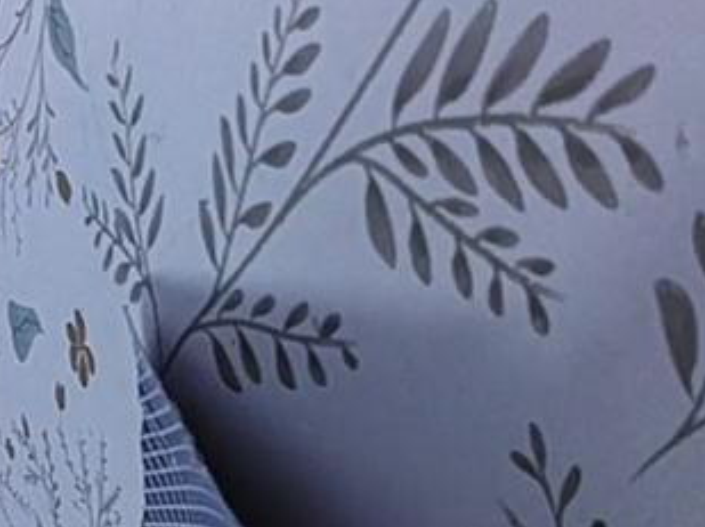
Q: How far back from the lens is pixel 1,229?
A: 20.8 cm
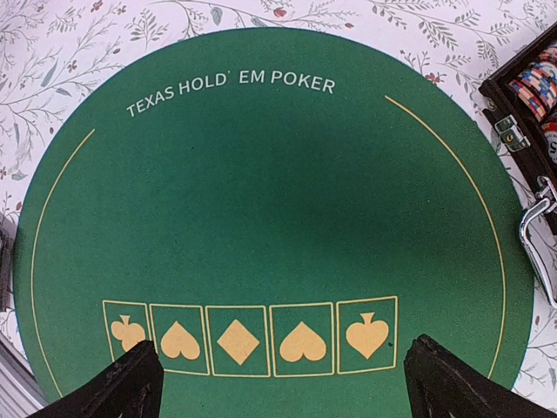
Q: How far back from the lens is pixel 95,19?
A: 22.7 cm
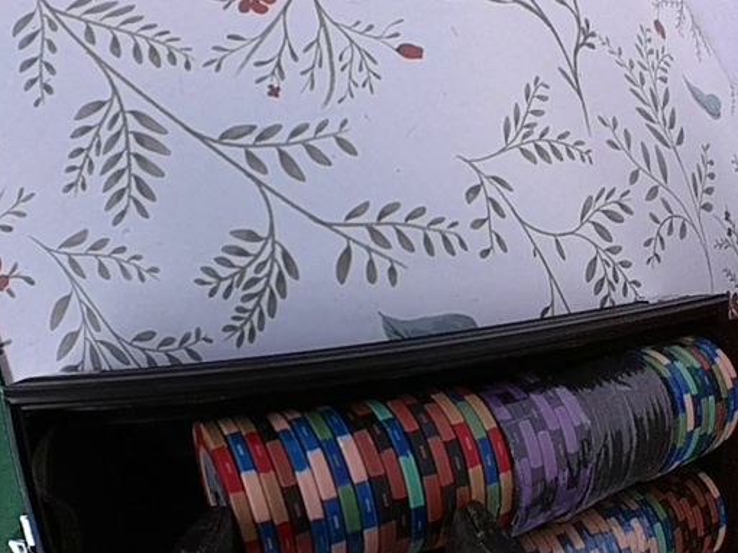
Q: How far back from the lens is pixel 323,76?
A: 13.5 cm
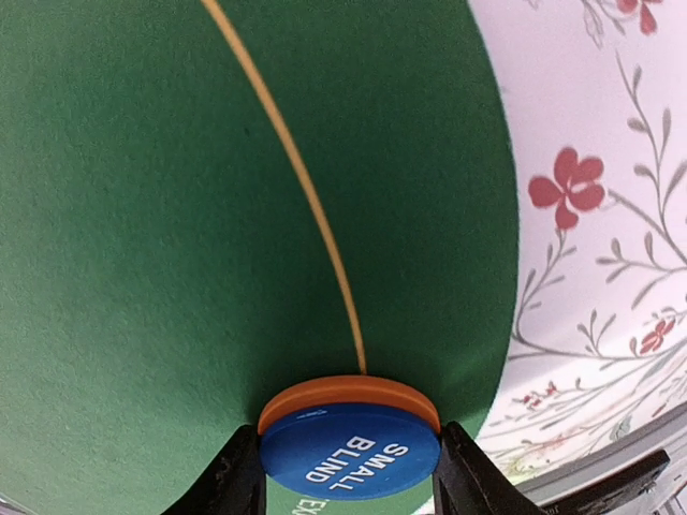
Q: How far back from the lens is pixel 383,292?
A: 7.4 cm
